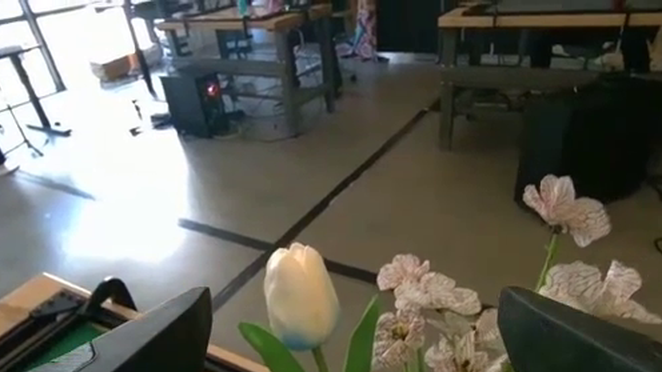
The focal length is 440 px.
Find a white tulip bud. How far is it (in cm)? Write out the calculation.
Location: (302, 299)
Edges: (282, 248), (315, 346)
Size in pixels = √((315 - 282)² + (346 - 248)²) = 103 px
True size ≈ 4.5 cm
Distance = focal length × true size / size in pixels = 440 × 4.5 / 103 = 19.2 cm
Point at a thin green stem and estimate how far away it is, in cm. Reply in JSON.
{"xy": [316, 351], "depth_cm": 19.8}
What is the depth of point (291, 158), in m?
3.03
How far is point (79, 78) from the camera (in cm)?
435.8
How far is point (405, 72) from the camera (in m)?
4.38
